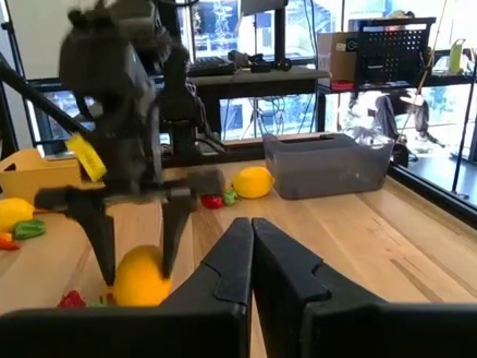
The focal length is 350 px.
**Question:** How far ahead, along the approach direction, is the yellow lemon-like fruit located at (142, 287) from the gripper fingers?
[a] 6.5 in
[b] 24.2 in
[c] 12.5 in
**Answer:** [a] 6.5 in

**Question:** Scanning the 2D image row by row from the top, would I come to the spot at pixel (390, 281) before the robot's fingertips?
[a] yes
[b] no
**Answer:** [b] no

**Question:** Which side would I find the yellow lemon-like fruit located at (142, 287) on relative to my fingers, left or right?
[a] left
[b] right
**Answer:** [a] left

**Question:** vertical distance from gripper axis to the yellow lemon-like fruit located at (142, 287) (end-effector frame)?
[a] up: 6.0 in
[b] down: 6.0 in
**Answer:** [b] down: 6.0 in

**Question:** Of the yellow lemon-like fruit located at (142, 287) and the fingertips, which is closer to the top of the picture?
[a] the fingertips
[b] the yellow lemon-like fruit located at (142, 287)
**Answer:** [a] the fingertips

